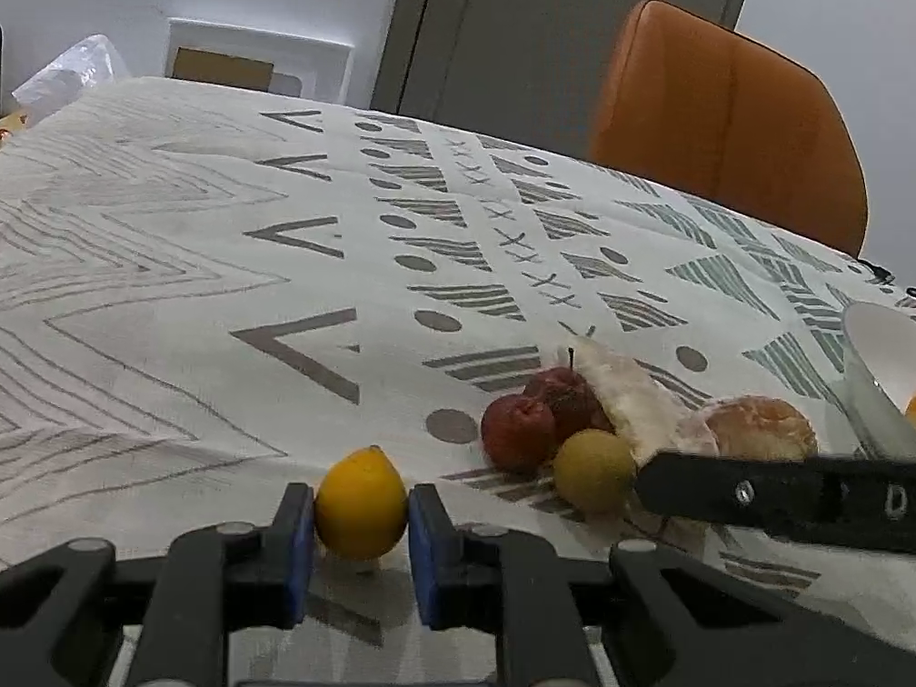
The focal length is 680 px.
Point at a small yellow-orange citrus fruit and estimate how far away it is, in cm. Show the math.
Location: (360, 502)
Edges: (361, 448), (361, 562)
Span in the image = 562 - 448 = 114 px
Physical span: about 2.6 cm
Depth = focal length * physical span / span in the image = 680 * 2.6 / 114 = 15.5 cm
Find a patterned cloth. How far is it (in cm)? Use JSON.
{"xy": [99, 315], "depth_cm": 21.8}
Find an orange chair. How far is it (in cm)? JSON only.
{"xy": [726, 124], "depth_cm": 75.3}
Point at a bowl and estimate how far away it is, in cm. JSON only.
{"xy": [888, 363], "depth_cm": 31.1}
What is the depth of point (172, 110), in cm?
40.1
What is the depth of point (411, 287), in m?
0.27
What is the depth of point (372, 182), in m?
0.37
